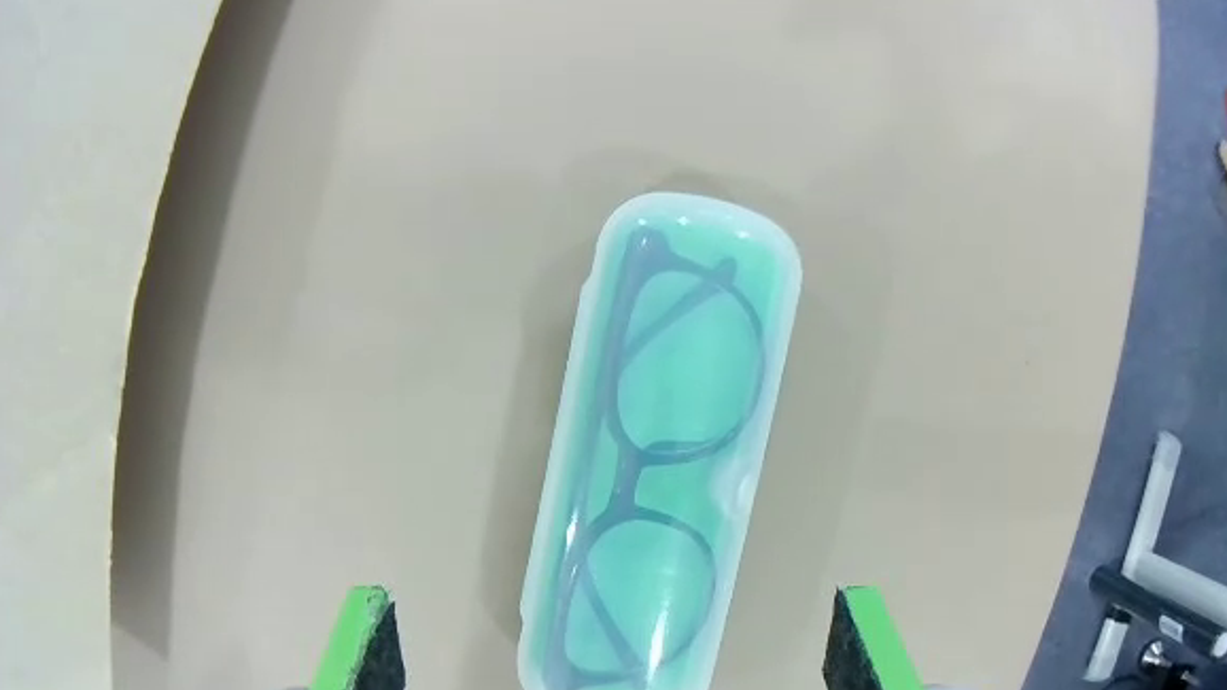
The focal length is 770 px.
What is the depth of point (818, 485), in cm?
25.2
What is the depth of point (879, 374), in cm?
25.0
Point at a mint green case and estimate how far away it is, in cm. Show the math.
Location: (690, 294)
Edges: (551, 443), (755, 486)
Span in the image = √((755 - 551)² + (486 - 443)²) = 208 px
Actual span ≈ 6.2 cm
Distance from the camera = focal length × actual span / span in the image = 770 × 6.2 / 208 = 23.0 cm
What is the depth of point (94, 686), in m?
0.193
